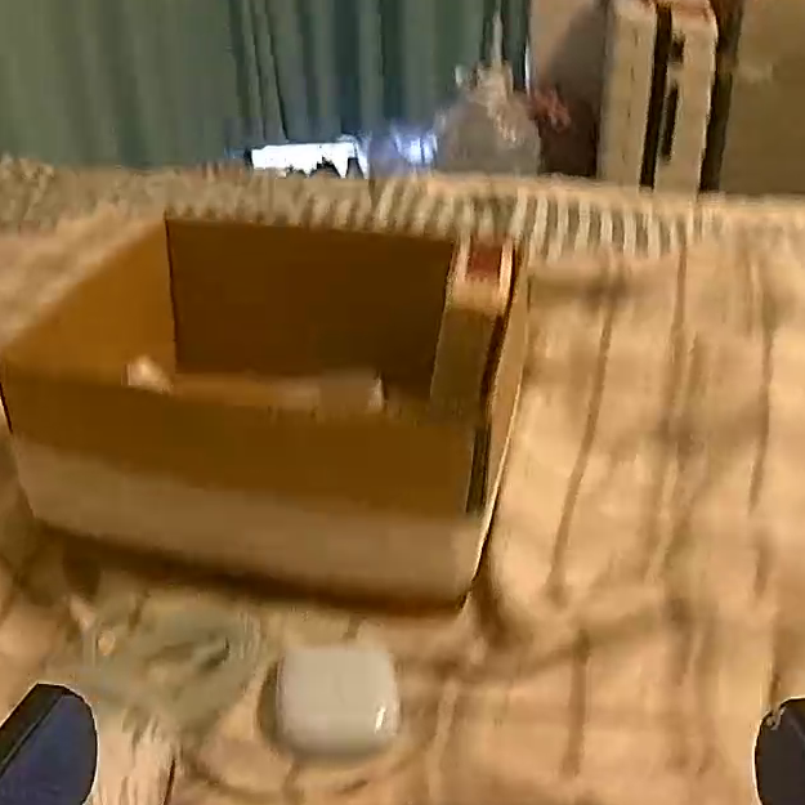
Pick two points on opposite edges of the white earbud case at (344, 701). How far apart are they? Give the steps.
Actual size ~ 5.1 cm
Endpoints: (272, 706), (399, 698)
Size in pixels = sqrt((399 - 272)**2 + (706 - 698)**2) = 127 px
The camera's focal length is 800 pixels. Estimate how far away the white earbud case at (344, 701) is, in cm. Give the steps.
Depth = focal length * actual size / size in pixels = 800 * 5.1 / 127 = 32.1 cm
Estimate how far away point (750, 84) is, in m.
1.75
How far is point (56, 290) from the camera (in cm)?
49.9
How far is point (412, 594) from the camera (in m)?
0.34
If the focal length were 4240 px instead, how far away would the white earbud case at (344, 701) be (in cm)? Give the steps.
Depth = focal length * actual size / size in pixels = 4240 * 5.1 / 127 = 170.3 cm
